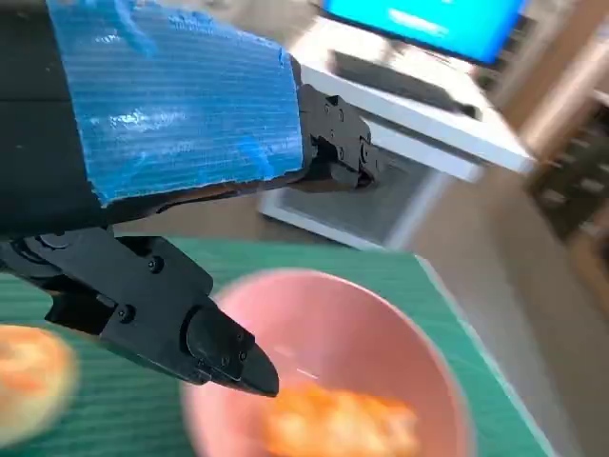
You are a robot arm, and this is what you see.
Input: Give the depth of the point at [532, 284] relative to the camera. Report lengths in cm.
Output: It's 203.6 cm away.
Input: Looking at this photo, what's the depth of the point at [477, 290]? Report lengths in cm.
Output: Roughly 182.4 cm.
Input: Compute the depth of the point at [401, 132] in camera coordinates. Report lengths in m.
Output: 1.069 m from the camera.
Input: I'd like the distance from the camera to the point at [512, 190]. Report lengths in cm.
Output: I'd say 292.6 cm.
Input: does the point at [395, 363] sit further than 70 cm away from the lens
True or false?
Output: false
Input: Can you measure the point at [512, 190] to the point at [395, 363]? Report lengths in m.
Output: roughly 3.071 m
